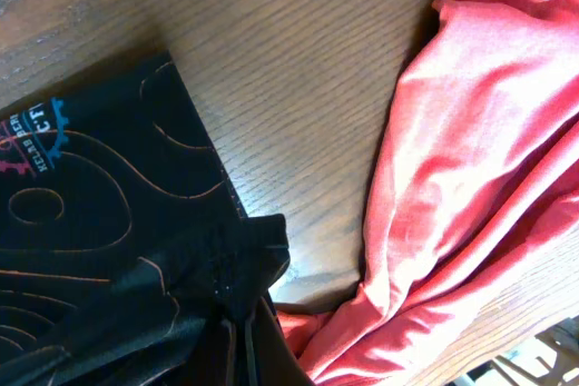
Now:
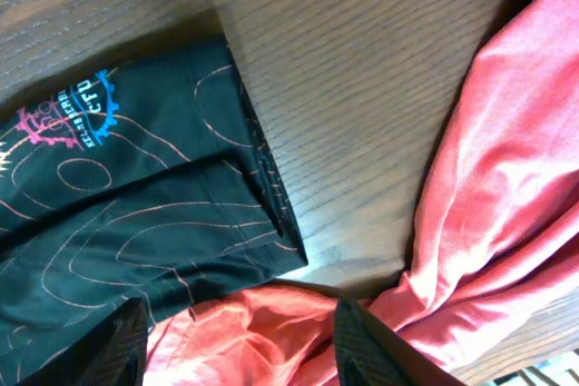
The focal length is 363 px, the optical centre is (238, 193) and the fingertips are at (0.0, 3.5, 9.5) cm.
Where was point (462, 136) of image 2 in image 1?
[395, 153]
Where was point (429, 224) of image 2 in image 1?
[375, 236]
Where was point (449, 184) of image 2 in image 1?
[389, 197]
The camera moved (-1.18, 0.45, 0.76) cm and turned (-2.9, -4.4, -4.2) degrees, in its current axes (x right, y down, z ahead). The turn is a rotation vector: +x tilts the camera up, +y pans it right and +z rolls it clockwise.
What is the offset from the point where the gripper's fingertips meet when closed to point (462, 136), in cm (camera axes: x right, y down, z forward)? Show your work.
Match in image 1: (395, 153)
Lens distortion: small, but the shift is too small to rely on once the turn is undone
Depth: about 19.7 cm
Right of the camera = (x - centre x) * depth / focal length = (462 - 238) * 19.7 / 363 = 12.2 cm
Down from the camera = (y - centre y) * depth / focal length = (136 - 193) * 19.7 / 363 = -3.1 cm
From the fingertips = (right, down, depth) - fingertips = (12.2, -3.1, 19.7) - (0.0, 3.5, 9.5) = (12.2, -6.6, 10.2) cm
If I closed now, would that point be between the fingertips? no
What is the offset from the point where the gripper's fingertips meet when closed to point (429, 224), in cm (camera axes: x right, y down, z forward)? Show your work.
Match in image 1: (375, 236)
Lens distortion: small
Without the rotation = (375, 236) rotated by (2.9, 4.4, 4.2) degrees = (404, 230)
Parallax in x = 404 - 429 = -25 px
Pixels from centre = 404 - 238 = 166 px
Depth = (focal length * move right - pixels from centre * move ahead) / parallax = (363 * (-1.18) - 166 * 0.76) / (-25) = (-428.34 - 126.16) / (-25) = -554.5 / (-25) = 22.2 cm
Right of the camera = (x - centre x) * depth / focal length = (429 - 238) * 22.2 / 363 = 11.7 cm
Down from the camera = (y - centre y) * depth / focal length = (224 - 193) * 22.2 / 363 = 1.9 cm
From the fingertips = (right, down, depth) - fingertips = (11.7, 1.9, 22.2) - (0.0, 3.5, 9.5) = (11.7, -1.6, 12.7) cm
If I closed now, would that point be between the fingertips? no
